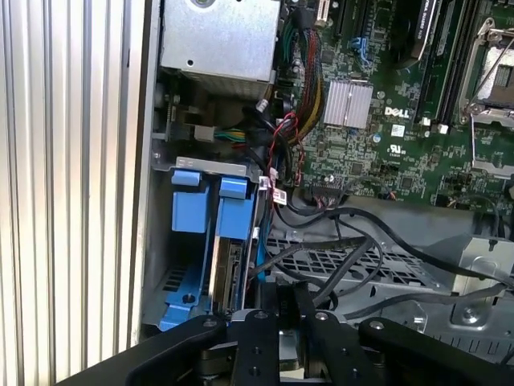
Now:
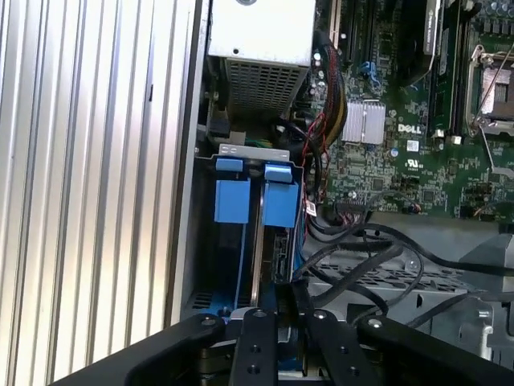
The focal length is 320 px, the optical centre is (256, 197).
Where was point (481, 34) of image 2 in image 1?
[494, 4]
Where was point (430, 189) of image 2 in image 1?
[410, 176]
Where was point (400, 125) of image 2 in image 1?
[387, 108]
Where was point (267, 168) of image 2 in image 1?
[223, 182]
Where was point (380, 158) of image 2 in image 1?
[362, 143]
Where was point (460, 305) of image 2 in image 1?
[406, 304]
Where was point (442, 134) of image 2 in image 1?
[428, 123]
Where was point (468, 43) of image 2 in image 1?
[477, 16]
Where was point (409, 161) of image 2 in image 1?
[391, 146]
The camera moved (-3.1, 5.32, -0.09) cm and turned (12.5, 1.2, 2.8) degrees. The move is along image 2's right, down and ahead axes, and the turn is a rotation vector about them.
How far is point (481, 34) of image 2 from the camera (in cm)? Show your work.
In image 1: (494, 4)
Lens distortion: small
With the camera's turn undone = (494, 4) rotated by (-12.5, -1.2, -2.8) degrees = (454, 82)
Parallax in y = 82 - 34 = 48 px
Pixels from centre = 82 - 197 = -115 px
Depth = (focal length · move down - pixels from centre · move ahead) / parallax = (320 · 5.32 - (-115) · (-0.09)) / 48 = (1702.4 - 10.35) / 48 = 1692.05 / 48 = 35.3 cm
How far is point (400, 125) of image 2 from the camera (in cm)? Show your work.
In image 1: (387, 108)
Lens distortion: small
With the camera's turn undone = (387, 108) rotated by (-12.5, -1.2, -2.8) degrees = (372, 175)
Parallax in y = 175 - 125 = 50 px
Pixels from centre = 175 - 197 = -22 px
Depth = (focal length · move down - pixels from centre · move ahead) / parallax = (320 · 5.32 - (-22) · (-0.09)) / 50 = (1702.4 - 1.98) / 50 = 1700.42 / 50 = 34.0 cm
